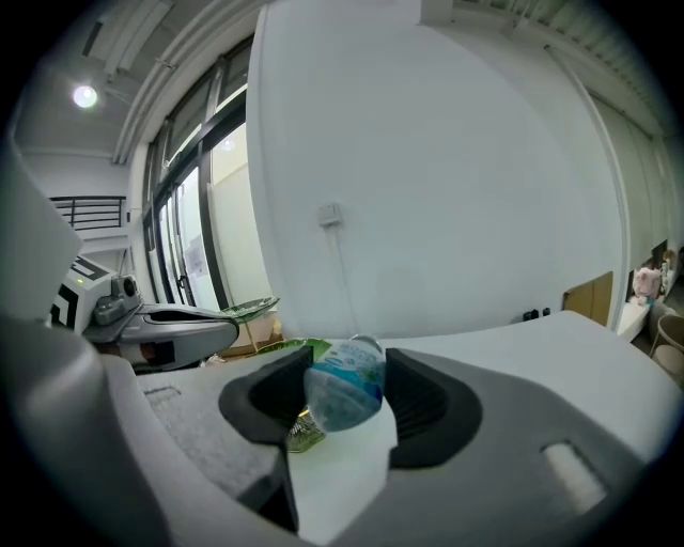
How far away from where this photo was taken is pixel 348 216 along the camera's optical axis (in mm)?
611

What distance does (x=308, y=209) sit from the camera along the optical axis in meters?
0.65

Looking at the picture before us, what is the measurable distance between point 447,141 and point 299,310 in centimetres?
95.2

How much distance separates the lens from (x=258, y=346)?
59.5 cm

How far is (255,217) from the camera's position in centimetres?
69.0

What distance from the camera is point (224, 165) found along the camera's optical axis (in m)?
1.13

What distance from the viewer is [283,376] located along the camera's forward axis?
0.235 feet

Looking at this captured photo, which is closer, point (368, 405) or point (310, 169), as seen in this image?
point (368, 405)

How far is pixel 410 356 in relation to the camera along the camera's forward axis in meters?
0.09

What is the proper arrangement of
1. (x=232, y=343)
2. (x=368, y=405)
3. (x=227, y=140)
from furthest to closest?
1. (x=227, y=140)
2. (x=232, y=343)
3. (x=368, y=405)

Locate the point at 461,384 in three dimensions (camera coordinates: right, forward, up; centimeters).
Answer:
(4.9, 5.0, -4.9)

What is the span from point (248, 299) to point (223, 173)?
3.877 ft

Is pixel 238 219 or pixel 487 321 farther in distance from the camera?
pixel 238 219

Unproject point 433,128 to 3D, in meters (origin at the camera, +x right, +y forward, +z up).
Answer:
(0.341, 0.458, 0.543)

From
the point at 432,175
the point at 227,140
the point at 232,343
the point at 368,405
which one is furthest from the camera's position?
the point at 227,140

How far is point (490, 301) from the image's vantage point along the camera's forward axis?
0.50 m

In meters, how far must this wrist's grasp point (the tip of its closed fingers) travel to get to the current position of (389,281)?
0.53

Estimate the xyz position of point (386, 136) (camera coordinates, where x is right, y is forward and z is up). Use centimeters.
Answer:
(16.0, 51.3, 51.7)

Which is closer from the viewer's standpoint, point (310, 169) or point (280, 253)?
point (310, 169)

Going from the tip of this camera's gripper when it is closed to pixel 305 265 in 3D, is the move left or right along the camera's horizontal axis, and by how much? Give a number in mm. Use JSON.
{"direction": "left", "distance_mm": 168}

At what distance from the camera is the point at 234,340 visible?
0.431ft

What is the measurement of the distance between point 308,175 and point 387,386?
2.406 feet

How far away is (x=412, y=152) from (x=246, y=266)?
1.33m

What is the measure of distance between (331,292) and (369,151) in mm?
594

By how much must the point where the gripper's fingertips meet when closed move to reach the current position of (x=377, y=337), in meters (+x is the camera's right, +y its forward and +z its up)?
(0.147, 0.546, -0.240)

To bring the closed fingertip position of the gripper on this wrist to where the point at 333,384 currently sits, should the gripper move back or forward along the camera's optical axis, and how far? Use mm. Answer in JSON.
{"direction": "back", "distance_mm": 29}

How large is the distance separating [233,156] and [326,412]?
1.78 m
